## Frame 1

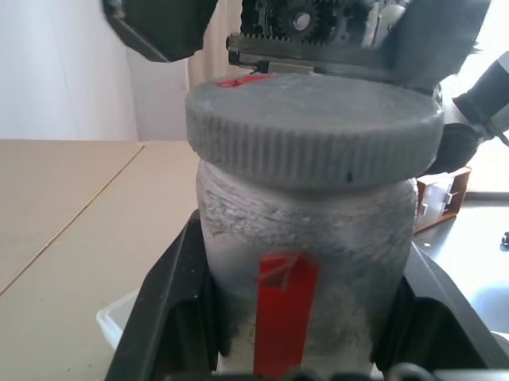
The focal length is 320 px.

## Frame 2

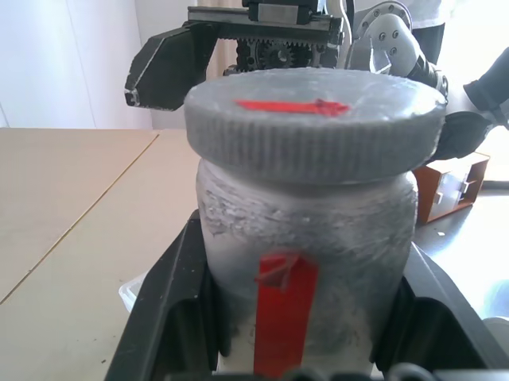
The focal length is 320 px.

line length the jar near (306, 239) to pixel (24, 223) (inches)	17
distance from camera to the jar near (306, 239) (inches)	2
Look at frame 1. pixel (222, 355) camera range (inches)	3
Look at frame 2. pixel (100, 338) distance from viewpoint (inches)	9
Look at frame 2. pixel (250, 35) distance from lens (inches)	6
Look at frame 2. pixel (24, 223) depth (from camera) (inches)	15
